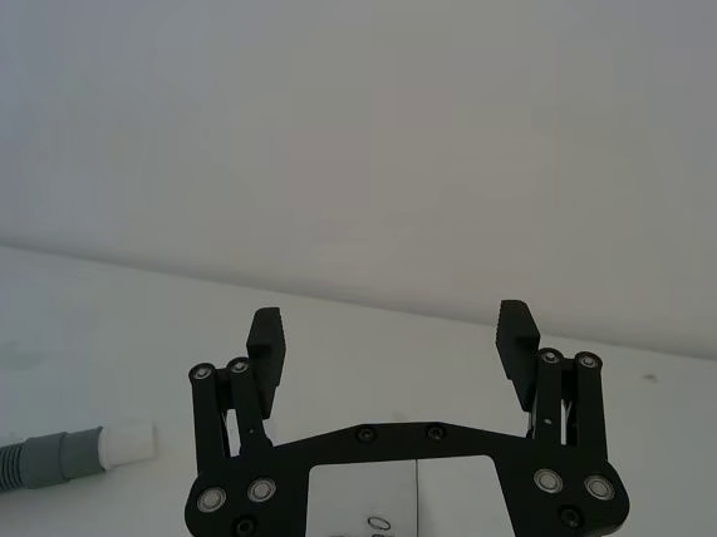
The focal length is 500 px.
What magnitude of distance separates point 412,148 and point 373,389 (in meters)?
0.191

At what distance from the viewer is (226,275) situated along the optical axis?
19.75 inches

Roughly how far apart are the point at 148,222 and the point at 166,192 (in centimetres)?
4.5

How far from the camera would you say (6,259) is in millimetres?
499

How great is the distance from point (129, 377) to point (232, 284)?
14.6cm

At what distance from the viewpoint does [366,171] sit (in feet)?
1.342

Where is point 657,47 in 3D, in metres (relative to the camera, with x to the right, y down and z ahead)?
(0.200, -0.148, 0.323)

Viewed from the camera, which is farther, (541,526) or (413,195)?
(413,195)

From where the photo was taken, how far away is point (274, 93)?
386 millimetres

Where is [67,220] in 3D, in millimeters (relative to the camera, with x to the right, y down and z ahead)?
(-300, -50, 512)

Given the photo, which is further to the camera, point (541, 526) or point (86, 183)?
point (86, 183)

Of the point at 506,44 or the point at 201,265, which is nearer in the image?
the point at 506,44

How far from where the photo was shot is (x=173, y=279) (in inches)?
19.16

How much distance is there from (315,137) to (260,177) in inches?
2.64

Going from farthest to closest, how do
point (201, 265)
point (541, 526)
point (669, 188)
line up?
point (201, 265), point (669, 188), point (541, 526)

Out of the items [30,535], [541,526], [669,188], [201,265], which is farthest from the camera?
[201,265]

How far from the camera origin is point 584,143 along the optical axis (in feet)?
1.181

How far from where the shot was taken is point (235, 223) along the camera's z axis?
0.467m

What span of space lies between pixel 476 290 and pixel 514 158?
13.3 centimetres

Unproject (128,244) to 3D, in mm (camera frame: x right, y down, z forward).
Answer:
(-238, -25, 516)

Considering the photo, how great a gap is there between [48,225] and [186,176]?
18.0 cm

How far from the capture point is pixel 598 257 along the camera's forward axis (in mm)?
413

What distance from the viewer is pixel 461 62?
1.127 ft
